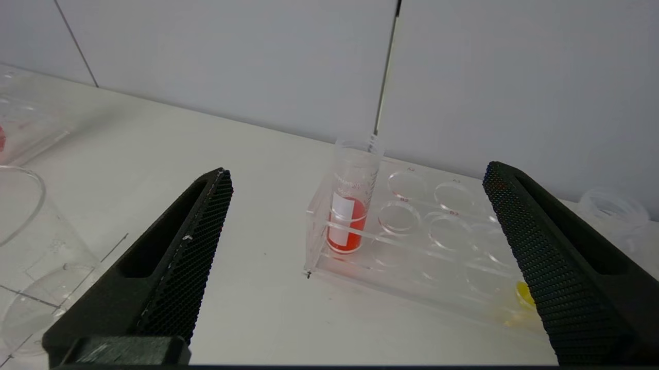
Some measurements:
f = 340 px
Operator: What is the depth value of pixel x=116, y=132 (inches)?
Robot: Depth: 15.8 inches.
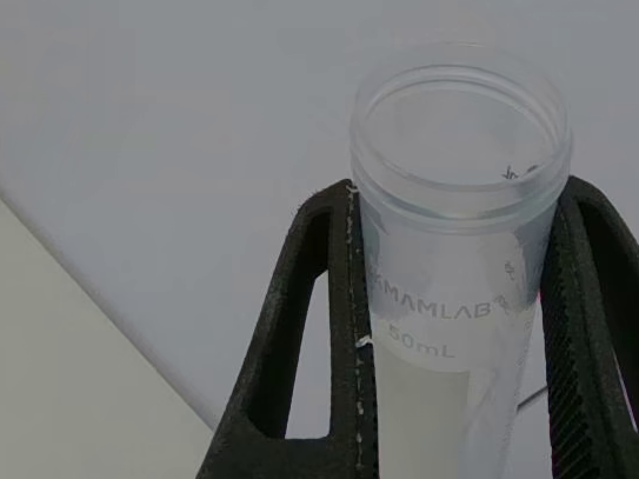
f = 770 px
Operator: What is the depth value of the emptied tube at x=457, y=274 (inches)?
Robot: Depth: 5.8 inches.
